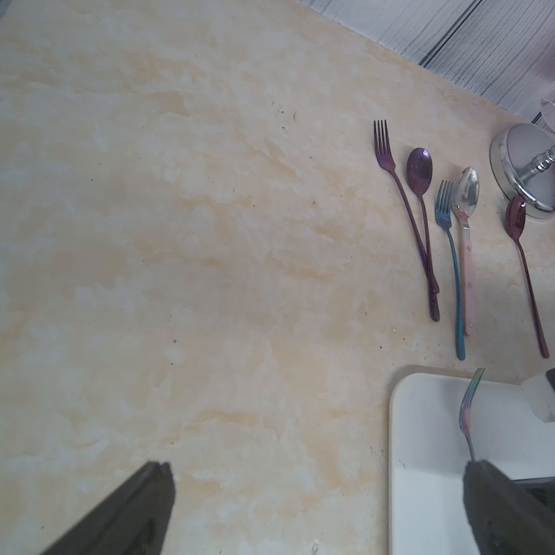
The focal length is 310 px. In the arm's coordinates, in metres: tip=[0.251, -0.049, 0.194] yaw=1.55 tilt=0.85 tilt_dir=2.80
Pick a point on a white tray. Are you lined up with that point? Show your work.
White tray: at (521, 444)
Going straight down, the gripper lands at: (230, 421)
Gap right in the image: about 0.311 m
Gap up in the image: about -0.029 m
Image right, in the arm's axes = (cos(yaw), sin(yaw)) = (cos(1.55), sin(1.55)) = (0.021, 1.000)
Image up, in the arm's axes = (-sin(yaw), cos(yaw)) = (-1.000, 0.021)
Move = gap right * image right + gap up * image up = 0.311 * (0.021, 1.000) + (-0.029) * (-1.000, 0.021) = (0.036, 0.310) m
New position = tip + move = (0.251, -0.049) + (0.036, 0.310) = (0.287, 0.261) m
Length of the move = sqrt(0.036^2 + 0.310^2) = 0.312 m
Lined up (within 0.02 m)? 0.312 >= 0.02, so no
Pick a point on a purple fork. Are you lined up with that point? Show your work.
Purple fork: at (382, 137)
Going straight down, the gripper lands at: (230, 421)
Gap right in the image: about 0.161 m
Gap up in the image: about 0.301 m
Image right, in the arm's axes = (cos(yaw), sin(yaw)) = (cos(1.55), sin(1.55)) = (0.021, 1.000)
Image up, in the arm's axes = (-sin(yaw), cos(yaw)) = (-1.000, 0.021)
Move = gap right * image right + gap up * image up = 0.161 * (0.021, 1.000) + 0.301 * (-1.000, 0.021) = (-0.298, 0.167) m
New position = tip + move = (0.251, -0.049) + (-0.298, 0.167) = (-0.047, 0.118) m
Length of the move = sqrt((-0.298)^2 + 0.167^2) = 0.342 m
Lined up (within 0.02 m)? 0.342 >= 0.02, so no
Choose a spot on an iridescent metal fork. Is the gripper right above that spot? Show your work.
Iridescent metal fork: at (447, 189)
Going straight down, the gripper lands at: (230, 421)
Gap right in the image: about 0.256 m
Gap up in the image: about 0.254 m
Image right, in the arm's axes = (cos(yaw), sin(yaw)) = (cos(1.55), sin(1.55)) = (0.021, 1.000)
Image up, in the arm's axes = (-sin(yaw), cos(yaw)) = (-1.000, 0.021)
Move = gap right * image right + gap up * image up = 0.256 * (0.021, 1.000) + 0.254 * (-1.000, 0.021) = (-0.249, 0.261) m
New position = tip + move = (0.251, -0.049) + (-0.249, 0.261) = (0.002, 0.212) m
Length of the move = sqrt((-0.249)^2 + 0.261^2) = 0.361 m
Lined up (within 0.02 m)? 0.361 >= 0.02, so no
